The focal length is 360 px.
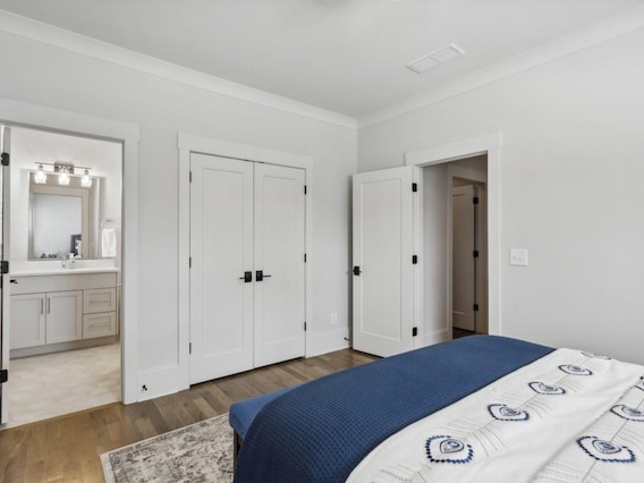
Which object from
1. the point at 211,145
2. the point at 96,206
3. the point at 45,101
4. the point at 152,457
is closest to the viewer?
the point at 152,457

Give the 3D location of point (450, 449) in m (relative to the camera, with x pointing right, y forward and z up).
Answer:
(0.33, 0.90, -0.53)

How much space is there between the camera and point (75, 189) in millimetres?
4754

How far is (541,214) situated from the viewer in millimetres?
2645

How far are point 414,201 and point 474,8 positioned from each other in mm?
1705

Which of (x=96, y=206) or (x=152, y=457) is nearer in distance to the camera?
(x=152, y=457)

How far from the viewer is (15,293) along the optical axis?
12.6 ft

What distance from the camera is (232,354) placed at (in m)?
3.34

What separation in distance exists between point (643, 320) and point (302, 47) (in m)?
2.91

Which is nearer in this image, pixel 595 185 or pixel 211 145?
pixel 595 185

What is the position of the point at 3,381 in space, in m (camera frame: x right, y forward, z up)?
(-2.09, 2.42, -0.92)

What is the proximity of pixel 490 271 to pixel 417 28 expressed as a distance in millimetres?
1916

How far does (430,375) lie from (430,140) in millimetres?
2569

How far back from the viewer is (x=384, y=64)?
2894 millimetres

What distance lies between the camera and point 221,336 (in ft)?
10.7

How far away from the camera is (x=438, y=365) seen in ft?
5.10

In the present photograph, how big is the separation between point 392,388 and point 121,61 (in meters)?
2.93

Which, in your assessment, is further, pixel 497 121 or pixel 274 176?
pixel 274 176

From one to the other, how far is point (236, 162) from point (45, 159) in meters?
2.95

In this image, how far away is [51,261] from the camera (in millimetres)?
4570

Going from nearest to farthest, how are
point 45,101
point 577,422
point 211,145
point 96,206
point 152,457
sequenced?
point 577,422
point 152,457
point 45,101
point 211,145
point 96,206

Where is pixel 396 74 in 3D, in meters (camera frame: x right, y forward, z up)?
(0.64, 3.06, 1.43)

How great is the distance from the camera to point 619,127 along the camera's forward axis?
2277 mm
